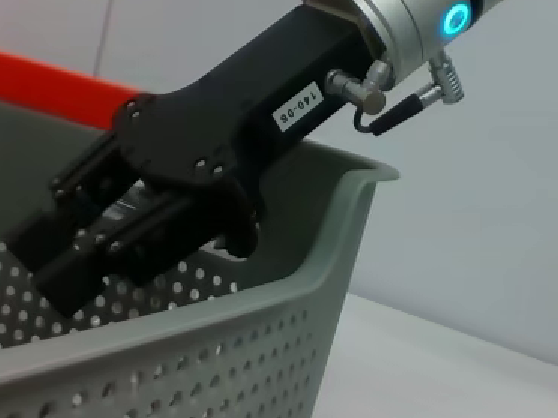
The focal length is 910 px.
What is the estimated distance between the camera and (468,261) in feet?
2.926

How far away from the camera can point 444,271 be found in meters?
0.904

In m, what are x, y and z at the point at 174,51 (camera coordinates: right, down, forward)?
(-0.079, -0.120, 0.701)

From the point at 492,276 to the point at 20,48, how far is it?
20.18 inches

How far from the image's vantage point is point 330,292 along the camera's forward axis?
34.0 cm

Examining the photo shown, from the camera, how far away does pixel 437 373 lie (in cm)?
74.3

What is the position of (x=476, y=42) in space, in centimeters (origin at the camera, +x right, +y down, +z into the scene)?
(19.3, -16.3, 87.9)

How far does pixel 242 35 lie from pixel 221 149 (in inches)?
17.53

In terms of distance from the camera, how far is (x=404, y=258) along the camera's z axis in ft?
3.029

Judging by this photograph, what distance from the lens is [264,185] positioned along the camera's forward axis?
0.412m

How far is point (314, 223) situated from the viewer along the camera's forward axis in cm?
39.9

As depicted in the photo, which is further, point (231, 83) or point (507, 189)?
point (507, 189)

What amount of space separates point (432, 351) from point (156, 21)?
0.370m

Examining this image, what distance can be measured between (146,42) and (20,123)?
0.710 feet

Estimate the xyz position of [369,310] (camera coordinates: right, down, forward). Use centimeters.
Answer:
(8.8, 9.9, 88.5)

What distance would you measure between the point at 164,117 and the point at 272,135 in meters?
0.046

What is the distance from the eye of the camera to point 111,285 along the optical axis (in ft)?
1.473

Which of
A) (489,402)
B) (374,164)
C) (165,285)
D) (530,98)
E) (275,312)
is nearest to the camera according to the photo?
(275,312)

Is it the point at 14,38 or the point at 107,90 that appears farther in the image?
the point at 14,38

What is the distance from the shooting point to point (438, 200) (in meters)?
0.904

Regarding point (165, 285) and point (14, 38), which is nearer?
point (165, 285)

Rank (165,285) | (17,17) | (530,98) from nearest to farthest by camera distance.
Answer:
(165,285)
(17,17)
(530,98)

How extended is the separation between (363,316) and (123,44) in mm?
358
